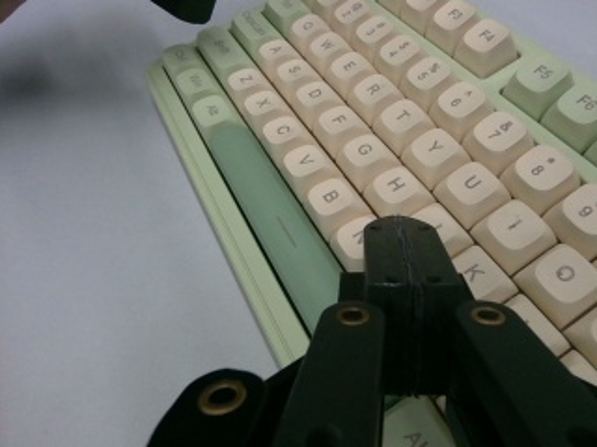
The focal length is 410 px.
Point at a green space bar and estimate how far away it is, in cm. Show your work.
Position in the image: (303, 261)
Edge pixels: (256, 236), (303, 209)
Apparent size = sqrt((303 - 256)^2 + (236 - 209)^2) = 54 px
Physical size: about 1.7 cm
Distance from the camera = focal length * physical size / apparent size = 410 * 1.7 / 54 = 12.9 cm
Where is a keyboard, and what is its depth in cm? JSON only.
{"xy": [357, 110], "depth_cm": 15.7}
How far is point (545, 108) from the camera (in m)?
0.136
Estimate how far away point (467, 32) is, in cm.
15.5
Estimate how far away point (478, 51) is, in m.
0.150
